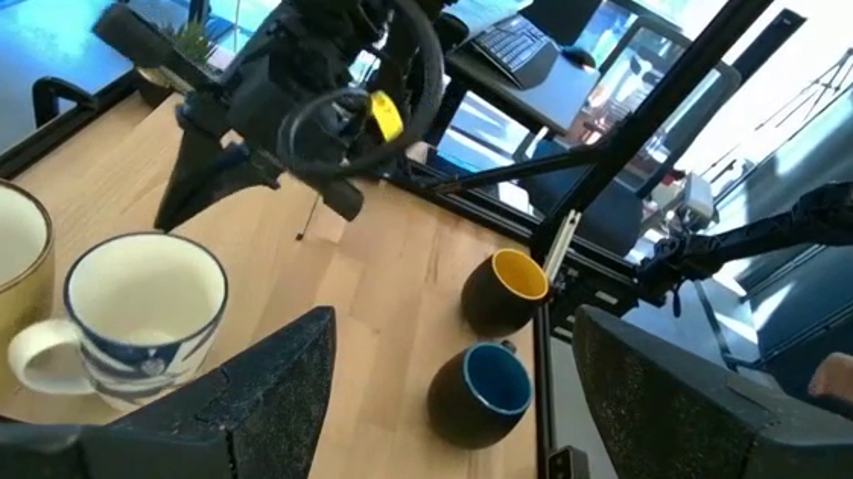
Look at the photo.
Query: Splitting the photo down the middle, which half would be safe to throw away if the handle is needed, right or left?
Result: right
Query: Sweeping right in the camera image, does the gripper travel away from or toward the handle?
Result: away from
